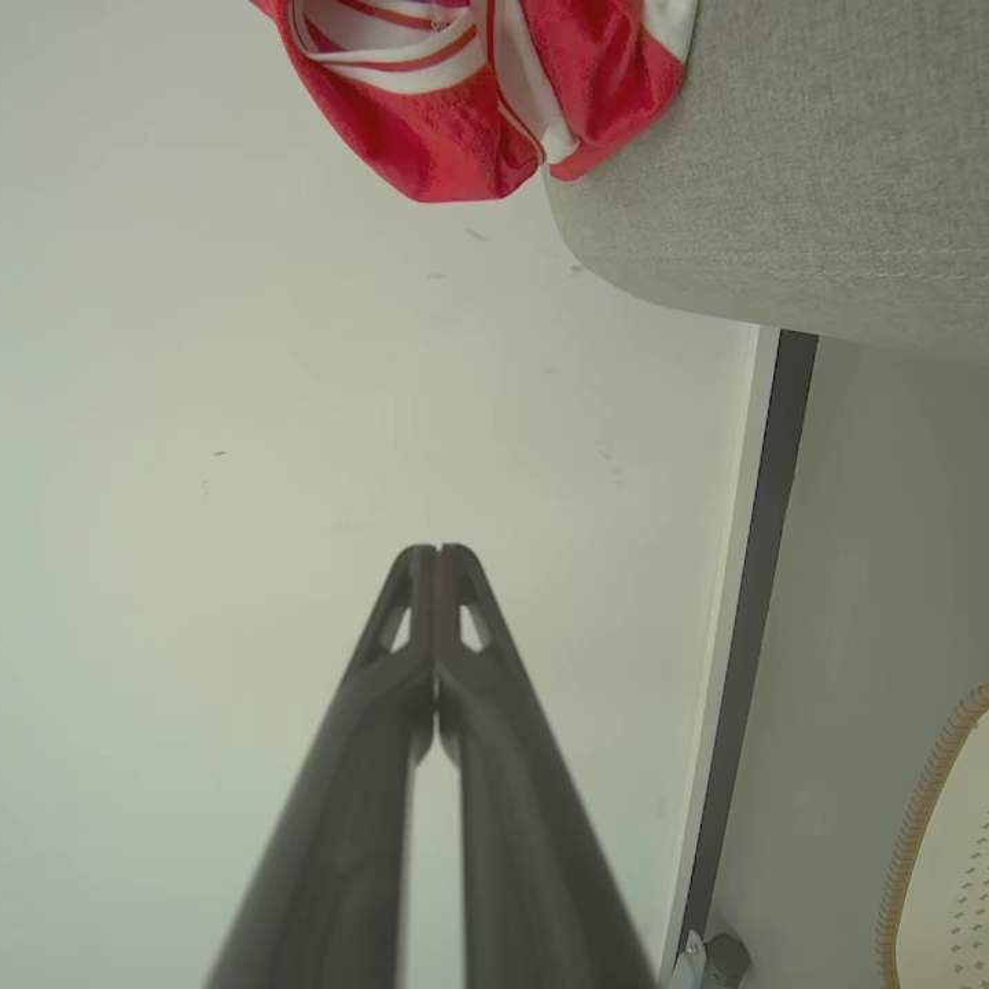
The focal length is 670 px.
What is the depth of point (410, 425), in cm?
63.5
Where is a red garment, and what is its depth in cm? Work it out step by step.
Position in the image: (471, 91)
Edge pixels: (316, 100), (669, 100)
Apparent span = 669 - 316 = 353 px
Actual span ≈ 12.3 cm
Depth = focal length · actual span / apparent span = 670 · 12.3 / 353 = 23.3 cm
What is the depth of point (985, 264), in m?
0.16
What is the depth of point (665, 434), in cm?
66.6
